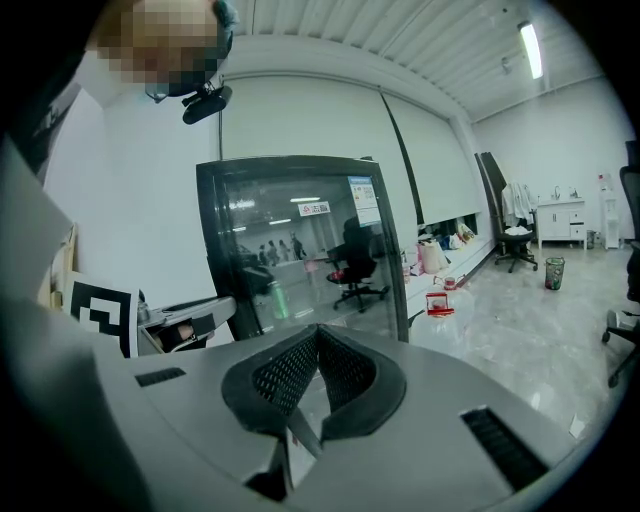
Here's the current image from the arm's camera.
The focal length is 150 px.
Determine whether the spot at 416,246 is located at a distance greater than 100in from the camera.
No

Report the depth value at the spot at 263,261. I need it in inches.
8.9in or so.

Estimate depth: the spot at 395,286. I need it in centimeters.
Approximately 35.0cm.

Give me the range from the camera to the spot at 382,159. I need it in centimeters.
Depth: 130.2cm.

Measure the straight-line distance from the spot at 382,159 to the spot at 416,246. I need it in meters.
Roughly 0.915m in a straight line.

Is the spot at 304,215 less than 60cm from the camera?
Yes

